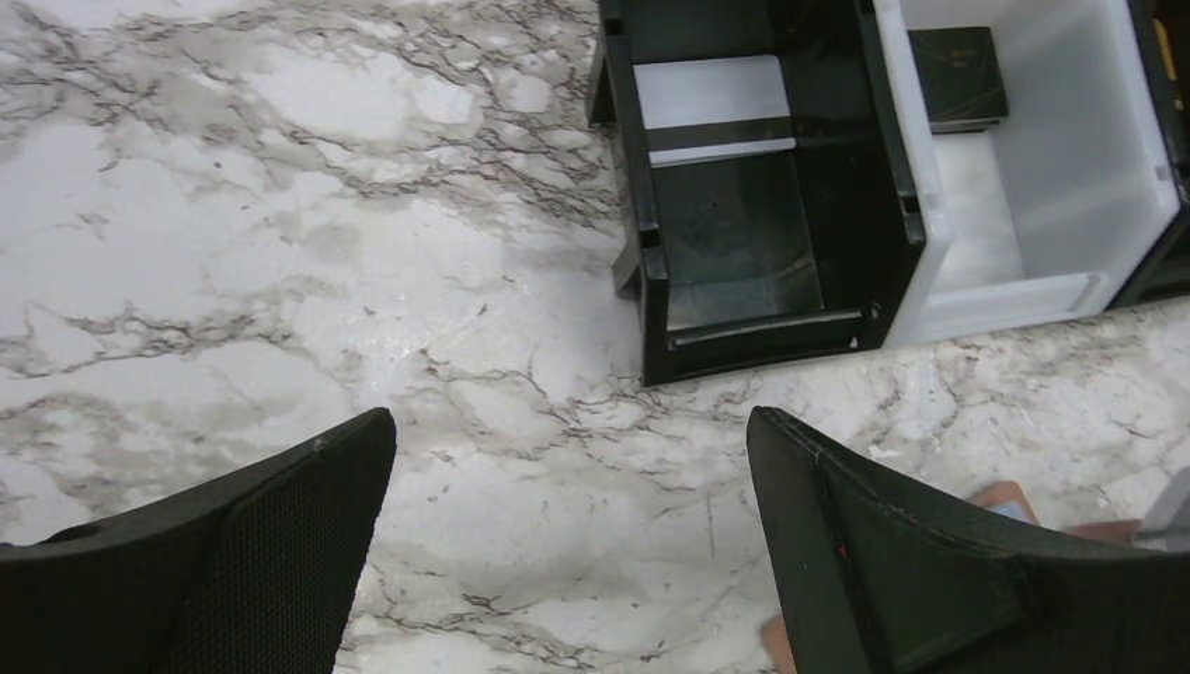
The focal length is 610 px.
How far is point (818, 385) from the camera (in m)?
0.319
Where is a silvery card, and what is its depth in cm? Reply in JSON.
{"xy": [706, 94], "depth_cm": 32.1}
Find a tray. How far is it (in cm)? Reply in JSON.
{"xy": [887, 169], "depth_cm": 25.4}
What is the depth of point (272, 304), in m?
0.293
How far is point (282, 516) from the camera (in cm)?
9.5
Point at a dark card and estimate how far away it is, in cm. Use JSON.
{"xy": [957, 79], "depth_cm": 32.7}
